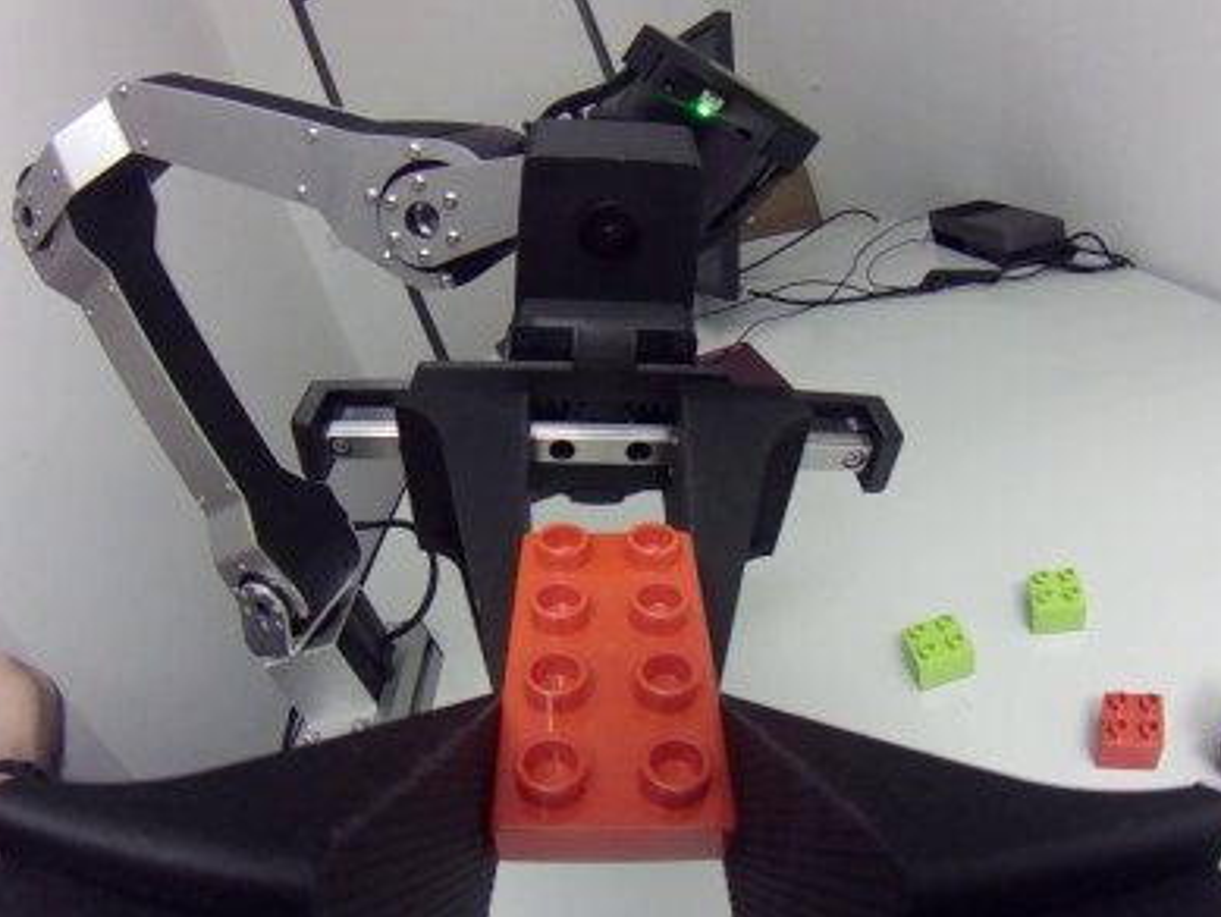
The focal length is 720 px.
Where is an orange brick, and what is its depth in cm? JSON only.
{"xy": [610, 745], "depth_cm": 9.4}
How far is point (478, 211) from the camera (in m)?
0.26
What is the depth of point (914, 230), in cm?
113.8
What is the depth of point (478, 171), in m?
0.25
